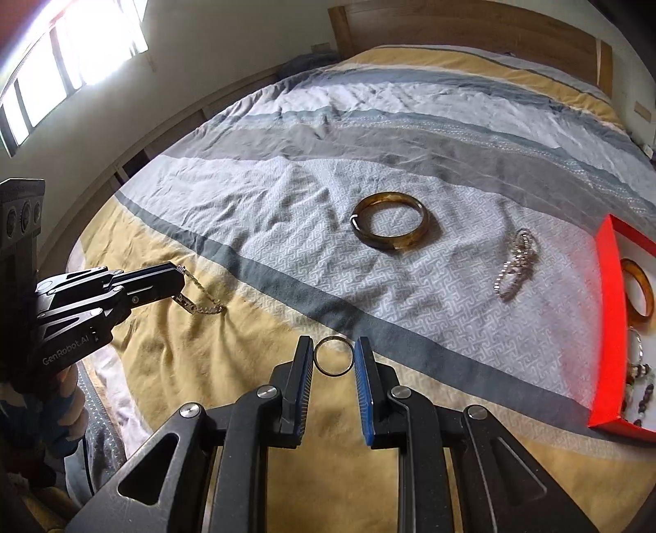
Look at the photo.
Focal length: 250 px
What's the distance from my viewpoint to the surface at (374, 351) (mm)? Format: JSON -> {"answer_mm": 167}
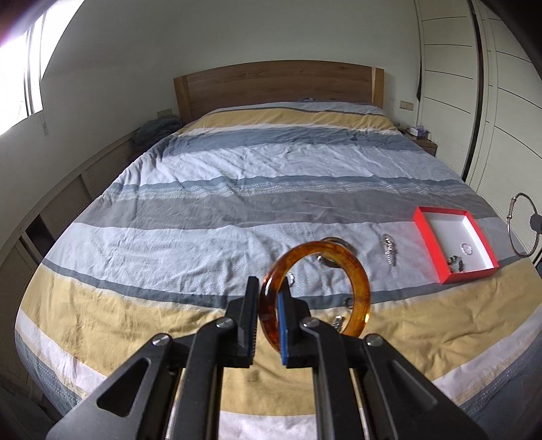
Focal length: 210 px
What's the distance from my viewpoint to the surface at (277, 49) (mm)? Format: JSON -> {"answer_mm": 1253}
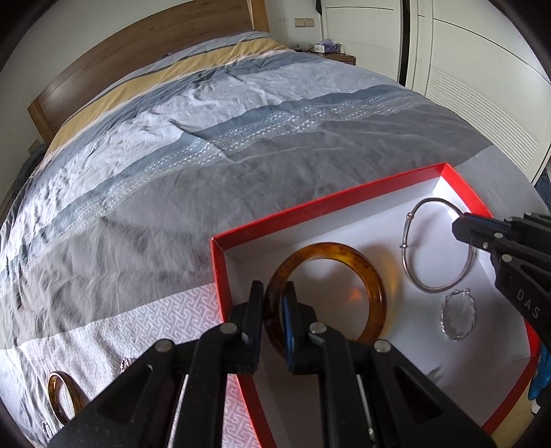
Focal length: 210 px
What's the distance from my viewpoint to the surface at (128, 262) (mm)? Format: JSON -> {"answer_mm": 162}
